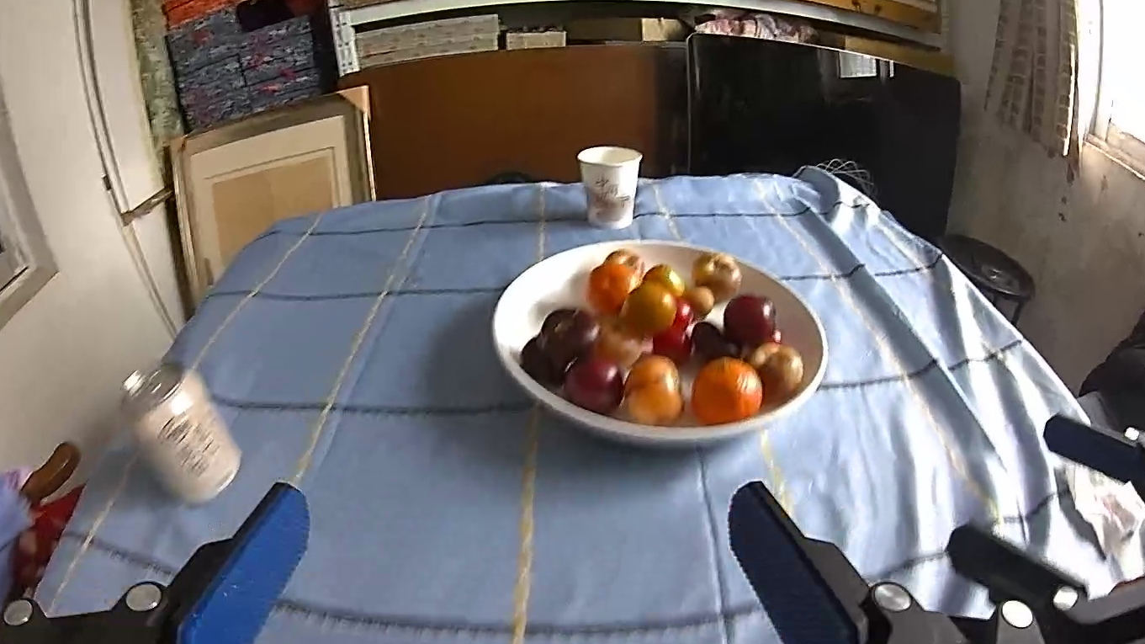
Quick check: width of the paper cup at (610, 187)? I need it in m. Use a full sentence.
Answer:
A grasp on the paper cup at (610, 187) requires a jaw opening of about 0.063 metres.
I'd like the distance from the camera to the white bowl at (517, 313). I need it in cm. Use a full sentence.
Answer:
Relative to the camera, the white bowl at (517, 313) sits at a depth of 41.7 centimetres.
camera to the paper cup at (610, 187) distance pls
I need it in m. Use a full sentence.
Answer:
Relative to the camera, the paper cup at (610, 187) sits at a depth of 0.564 metres.
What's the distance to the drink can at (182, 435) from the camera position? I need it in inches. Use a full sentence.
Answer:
The drink can at (182, 435) is at a depth of 10.8 inches.
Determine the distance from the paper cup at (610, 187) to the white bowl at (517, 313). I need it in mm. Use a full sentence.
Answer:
Measured point to point, the paper cup at (610, 187) and the white bowl at (517, 313) are 237 millimetres apart.
